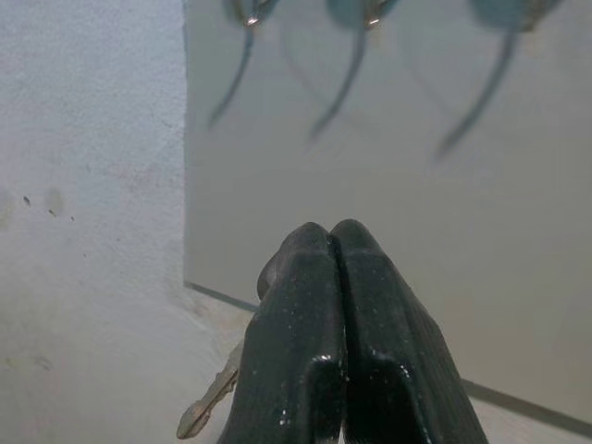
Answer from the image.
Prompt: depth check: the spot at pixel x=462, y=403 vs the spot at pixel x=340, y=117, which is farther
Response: The spot at pixel x=340, y=117.

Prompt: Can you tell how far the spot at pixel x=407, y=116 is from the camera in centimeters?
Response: ~16.6 cm.

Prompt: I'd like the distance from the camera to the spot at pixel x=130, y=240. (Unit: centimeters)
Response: ~27.5 cm.

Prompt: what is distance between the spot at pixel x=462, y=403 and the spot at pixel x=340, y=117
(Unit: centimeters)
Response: ~14.5 cm.

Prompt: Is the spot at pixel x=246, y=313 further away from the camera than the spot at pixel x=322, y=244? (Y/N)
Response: Y.

